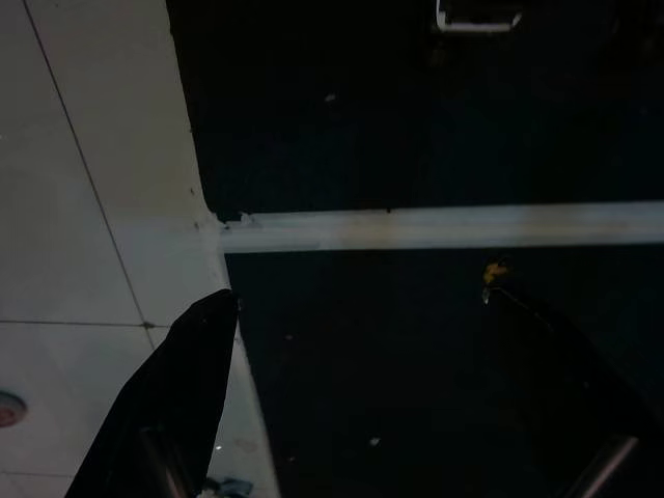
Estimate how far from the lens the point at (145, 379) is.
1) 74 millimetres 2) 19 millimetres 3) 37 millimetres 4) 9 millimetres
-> 1) 74 millimetres
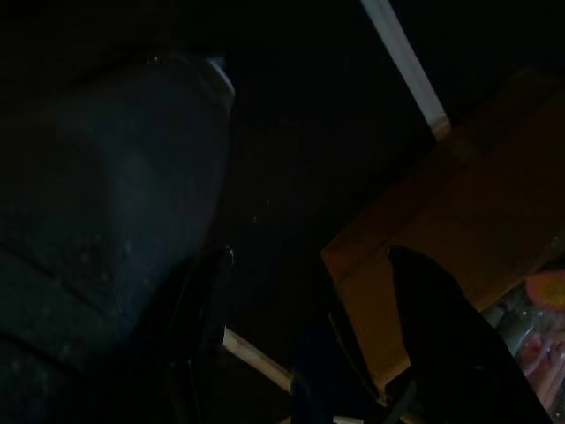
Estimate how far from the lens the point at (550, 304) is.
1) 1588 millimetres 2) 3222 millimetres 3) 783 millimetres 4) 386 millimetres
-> 4) 386 millimetres
